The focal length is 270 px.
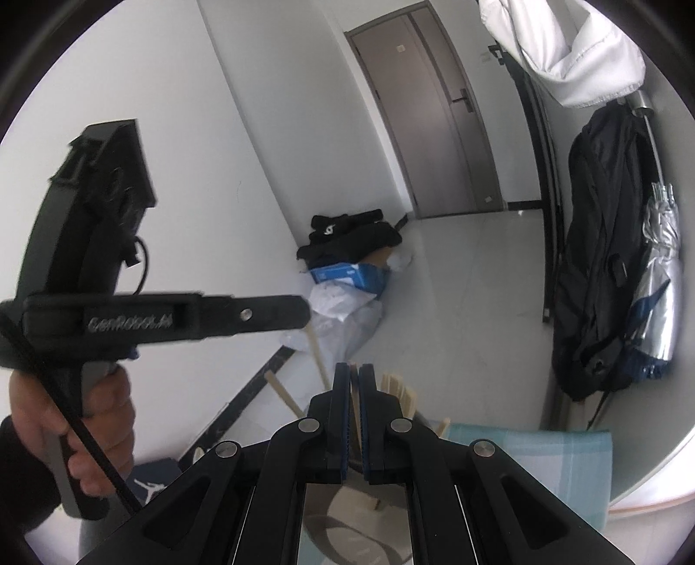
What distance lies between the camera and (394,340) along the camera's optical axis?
3.742 ft

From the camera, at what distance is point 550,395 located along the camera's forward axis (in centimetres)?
62.2

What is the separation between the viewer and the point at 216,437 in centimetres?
93.4

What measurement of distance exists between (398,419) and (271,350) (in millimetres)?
1223

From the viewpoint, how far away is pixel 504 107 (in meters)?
1.412

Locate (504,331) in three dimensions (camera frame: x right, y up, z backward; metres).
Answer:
(0.583, -0.114, -0.930)

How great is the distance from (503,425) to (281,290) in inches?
42.78

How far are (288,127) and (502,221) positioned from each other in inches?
65.03

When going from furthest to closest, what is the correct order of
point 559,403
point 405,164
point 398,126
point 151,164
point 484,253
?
point 405,164 > point 398,126 > point 484,253 > point 151,164 > point 559,403

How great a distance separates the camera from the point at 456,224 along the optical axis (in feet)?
6.625

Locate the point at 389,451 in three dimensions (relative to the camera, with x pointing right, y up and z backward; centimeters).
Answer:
(1.1, -4.5, -7.2)

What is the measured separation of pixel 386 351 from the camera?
3.597 feet

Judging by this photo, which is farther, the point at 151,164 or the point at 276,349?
the point at 276,349

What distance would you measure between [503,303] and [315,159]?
4.331 ft

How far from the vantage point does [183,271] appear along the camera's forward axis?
0.875 meters

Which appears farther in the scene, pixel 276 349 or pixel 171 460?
pixel 276 349

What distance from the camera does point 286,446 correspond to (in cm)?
6.9
